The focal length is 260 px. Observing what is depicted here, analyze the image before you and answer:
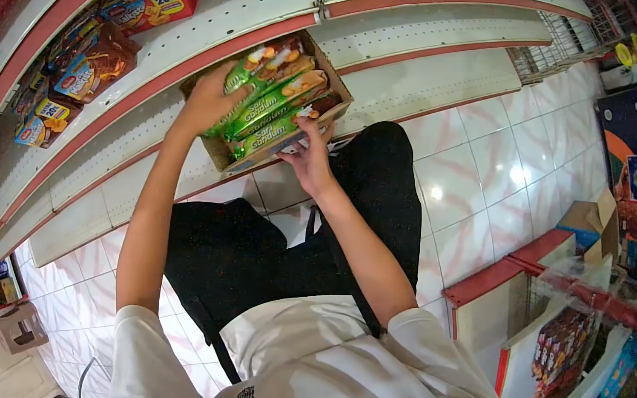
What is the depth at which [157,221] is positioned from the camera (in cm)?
28.6

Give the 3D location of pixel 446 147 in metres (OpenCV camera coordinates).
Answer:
(0.526, -0.209, 0.961)

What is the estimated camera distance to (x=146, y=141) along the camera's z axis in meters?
0.512

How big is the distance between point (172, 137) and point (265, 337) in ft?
1.199

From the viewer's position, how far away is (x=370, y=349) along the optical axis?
1.000ft

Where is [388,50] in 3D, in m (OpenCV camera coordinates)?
(0.165, -0.332, 0.508)

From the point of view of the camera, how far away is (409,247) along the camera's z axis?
49.6 cm

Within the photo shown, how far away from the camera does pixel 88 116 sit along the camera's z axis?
0.906 ft

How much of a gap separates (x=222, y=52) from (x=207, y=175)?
59.4cm

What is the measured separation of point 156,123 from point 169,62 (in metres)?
0.292

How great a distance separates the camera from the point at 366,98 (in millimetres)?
792

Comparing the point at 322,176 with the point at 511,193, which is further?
the point at 511,193

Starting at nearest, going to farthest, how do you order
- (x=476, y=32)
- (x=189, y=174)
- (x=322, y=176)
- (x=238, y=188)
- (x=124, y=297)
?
(x=124, y=297)
(x=322, y=176)
(x=476, y=32)
(x=189, y=174)
(x=238, y=188)

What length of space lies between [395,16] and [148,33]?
0.528 m

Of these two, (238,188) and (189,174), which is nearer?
(189,174)

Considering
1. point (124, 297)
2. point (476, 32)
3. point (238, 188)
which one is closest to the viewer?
point (124, 297)

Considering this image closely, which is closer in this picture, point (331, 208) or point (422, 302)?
point (331, 208)

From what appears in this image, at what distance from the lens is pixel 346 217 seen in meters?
0.412

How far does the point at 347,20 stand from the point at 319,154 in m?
0.359

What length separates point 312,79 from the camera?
1.474 feet

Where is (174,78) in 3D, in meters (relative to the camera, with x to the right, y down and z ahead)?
(-0.191, -0.168, 0.291)

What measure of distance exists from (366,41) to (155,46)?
42.8cm

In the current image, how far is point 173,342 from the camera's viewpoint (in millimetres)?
922
